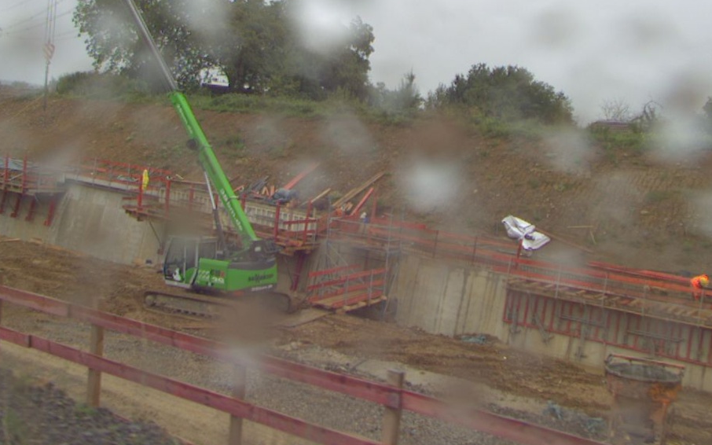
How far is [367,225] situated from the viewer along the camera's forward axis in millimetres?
37098

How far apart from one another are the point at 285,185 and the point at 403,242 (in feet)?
34.0

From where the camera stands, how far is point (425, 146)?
143ft

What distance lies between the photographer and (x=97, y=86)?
68662 mm

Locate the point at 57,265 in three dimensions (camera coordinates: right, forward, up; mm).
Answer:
(-13225, 34413, -1813)

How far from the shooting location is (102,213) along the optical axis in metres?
45.6

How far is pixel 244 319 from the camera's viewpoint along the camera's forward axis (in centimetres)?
2639

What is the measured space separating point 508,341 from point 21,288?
62.6 ft

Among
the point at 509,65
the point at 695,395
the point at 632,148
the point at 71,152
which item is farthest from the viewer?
the point at 509,65

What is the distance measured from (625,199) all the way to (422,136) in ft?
44.5

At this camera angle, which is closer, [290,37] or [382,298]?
[382,298]

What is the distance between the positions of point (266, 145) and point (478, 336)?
22652 mm

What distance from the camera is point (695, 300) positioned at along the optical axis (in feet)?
92.2

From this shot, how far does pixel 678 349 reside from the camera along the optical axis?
27.5 metres

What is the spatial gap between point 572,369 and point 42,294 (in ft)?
62.1

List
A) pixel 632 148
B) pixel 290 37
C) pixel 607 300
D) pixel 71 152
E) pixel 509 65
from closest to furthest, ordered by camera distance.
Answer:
pixel 607 300
pixel 632 148
pixel 71 152
pixel 509 65
pixel 290 37

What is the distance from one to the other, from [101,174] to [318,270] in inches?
804

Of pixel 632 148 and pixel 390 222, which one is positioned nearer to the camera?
pixel 390 222

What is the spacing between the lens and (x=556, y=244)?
108ft

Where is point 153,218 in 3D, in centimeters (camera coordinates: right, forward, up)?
(-1033, 3949, 20)

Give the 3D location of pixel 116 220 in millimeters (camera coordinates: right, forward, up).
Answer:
(-13801, 44674, 143)

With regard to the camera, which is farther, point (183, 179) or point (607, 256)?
point (183, 179)

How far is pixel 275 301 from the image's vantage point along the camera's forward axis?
96.1ft
